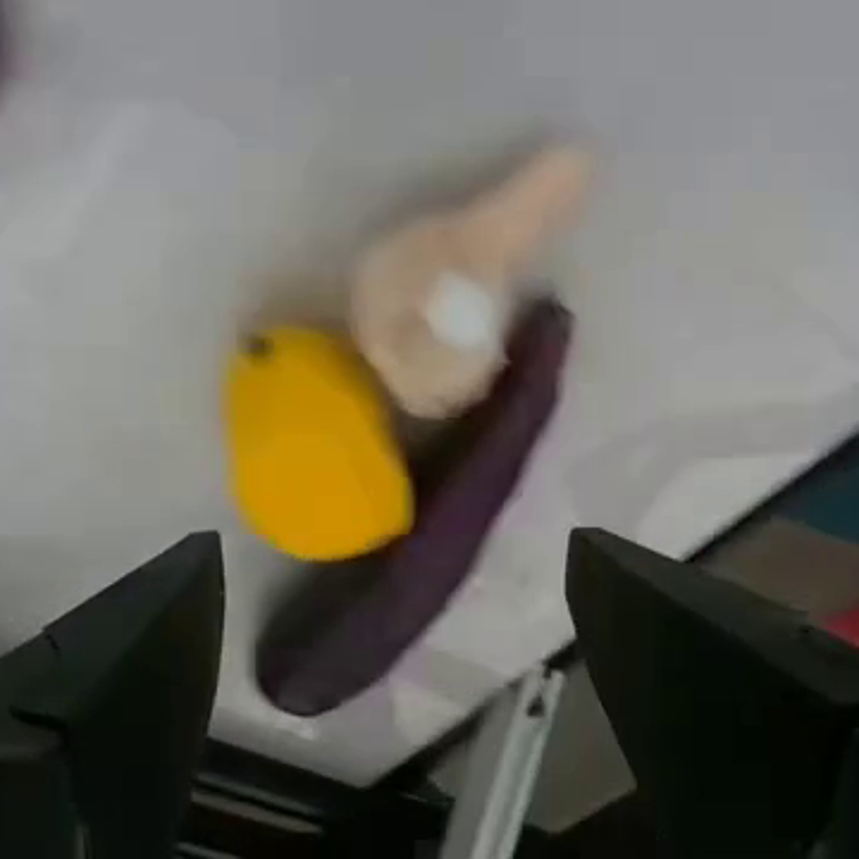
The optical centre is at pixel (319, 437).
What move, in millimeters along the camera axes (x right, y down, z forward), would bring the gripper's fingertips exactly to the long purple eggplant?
(20, 8, 110)
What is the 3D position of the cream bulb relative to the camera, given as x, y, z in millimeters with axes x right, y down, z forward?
(29, -30, 170)
